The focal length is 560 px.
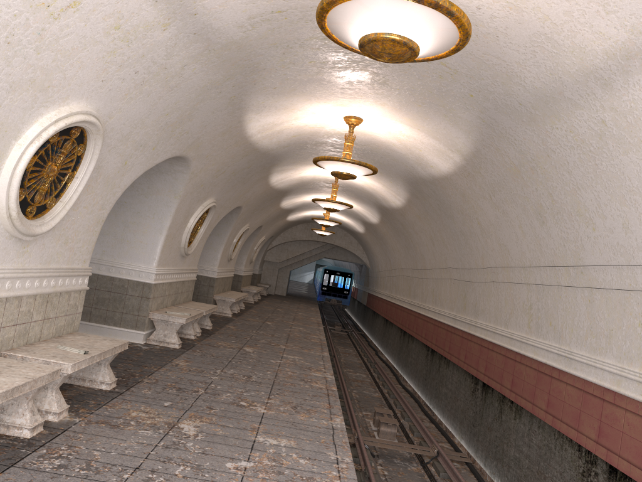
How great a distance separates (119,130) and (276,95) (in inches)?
93.6

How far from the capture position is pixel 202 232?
11.2 m

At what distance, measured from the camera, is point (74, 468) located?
384 cm

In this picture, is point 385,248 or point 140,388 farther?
point 385,248

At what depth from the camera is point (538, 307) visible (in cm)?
738

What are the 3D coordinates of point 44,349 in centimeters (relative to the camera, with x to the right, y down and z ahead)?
(-250, 98, 503)

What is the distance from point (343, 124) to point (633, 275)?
502 centimetres

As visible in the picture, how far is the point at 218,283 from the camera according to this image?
15522mm

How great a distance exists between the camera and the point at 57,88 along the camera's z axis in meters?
4.12

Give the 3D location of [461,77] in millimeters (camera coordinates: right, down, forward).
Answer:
(1468, -1703, 5798)

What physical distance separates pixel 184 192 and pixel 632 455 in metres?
6.75

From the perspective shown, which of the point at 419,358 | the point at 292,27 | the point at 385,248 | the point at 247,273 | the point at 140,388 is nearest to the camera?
the point at 292,27

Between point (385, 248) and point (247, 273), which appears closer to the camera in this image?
point (385, 248)

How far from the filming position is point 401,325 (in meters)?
17.5

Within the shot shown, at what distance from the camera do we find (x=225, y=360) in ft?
28.6

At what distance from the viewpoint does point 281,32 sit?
537cm

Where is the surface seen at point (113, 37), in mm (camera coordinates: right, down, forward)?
(-1552, -1515, 4152)

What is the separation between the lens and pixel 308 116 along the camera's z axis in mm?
8430

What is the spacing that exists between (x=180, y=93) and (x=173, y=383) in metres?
3.39

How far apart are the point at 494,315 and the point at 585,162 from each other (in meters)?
4.28

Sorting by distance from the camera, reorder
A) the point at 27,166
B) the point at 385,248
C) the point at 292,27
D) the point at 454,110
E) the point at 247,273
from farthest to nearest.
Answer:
the point at 247,273 > the point at 385,248 > the point at 454,110 > the point at 292,27 > the point at 27,166

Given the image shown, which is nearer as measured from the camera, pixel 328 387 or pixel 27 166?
pixel 27 166

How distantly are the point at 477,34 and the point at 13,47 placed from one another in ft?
11.9
